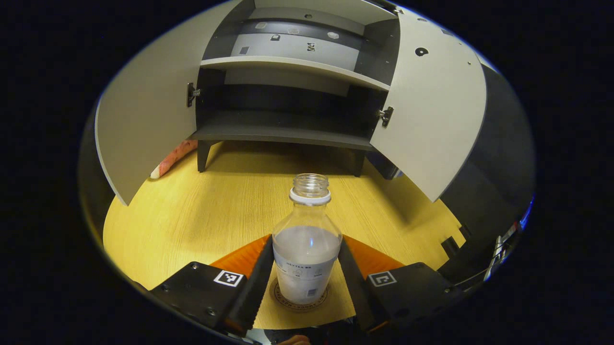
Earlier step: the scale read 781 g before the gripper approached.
From the camera, how far is point (277, 68)? Tell me briefly. It's roughly 331 millimeters from the lens.
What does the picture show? A fisheye view shows a gripper around an uncapped clear plastic bottle on a light wooden surface, with an open two-door cabinet behind it.
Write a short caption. A gripper holds its fingers around a bottle in front of an open cabinet.
closest to cam between point (259, 125) and the bottle at (307, 244)? Tell me briefly. The bottle at (307, 244), I think.
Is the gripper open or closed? Partly open, around a bottle
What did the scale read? The scale read 781 g.
